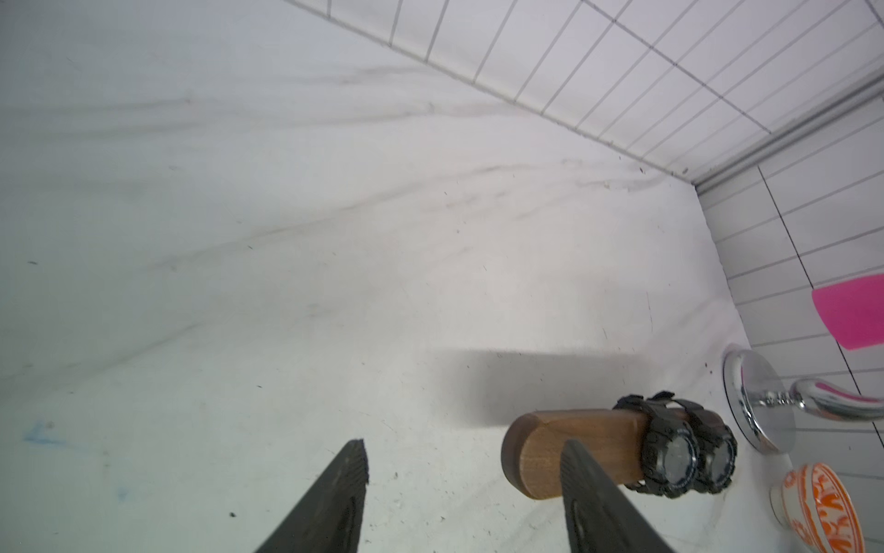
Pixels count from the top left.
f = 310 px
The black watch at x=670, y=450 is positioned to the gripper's right.
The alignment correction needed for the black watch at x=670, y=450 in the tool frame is 167mm right and 134mm down.
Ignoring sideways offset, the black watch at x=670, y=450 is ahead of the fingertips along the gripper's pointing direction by 98mm.
